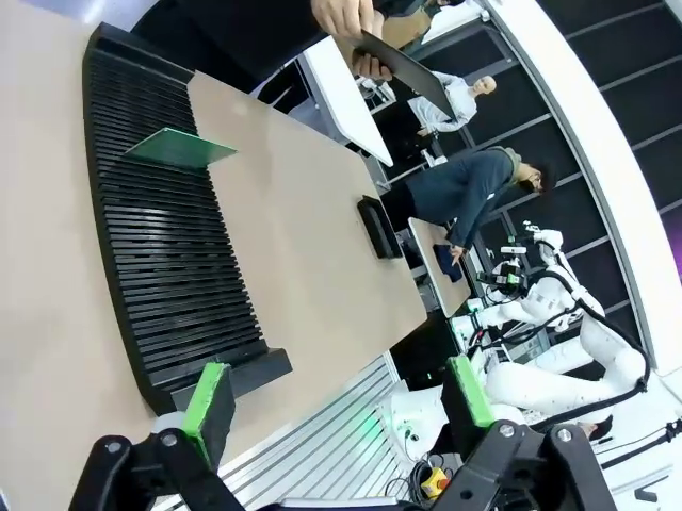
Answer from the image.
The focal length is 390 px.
**Which of these two is further from the camera: the point at [435, 46], the PCB near [179, 147]? Use a full sentence.**
Between the point at [435, 46] and the PCB near [179, 147], the more distant from the lens is the point at [435, 46].

**From where this photo was taken, how far away is the point at [532, 37]? Use a full sentence.**
Judging by eye, the point at [532, 37] is 3.90 m from the camera.

**I need to know: is the point at [650, 224] nearer the camera than the point at [318, 154] is?**
no

**Can you tell how far the point at [260, 60] is from the camera? Use a full sentence.**
The distance from the camera to the point at [260, 60] is 0.73 m.

**The point at [445, 251] is how far from the camera? Use a full sentence.**
The distance from the camera to the point at [445, 251] is 2.43 m.

**What's the distance to the point at [192, 235] from the camera position? Use a full sentence.**
Along the camera's viewing axis, the point at [192, 235] is 0.42 m out.

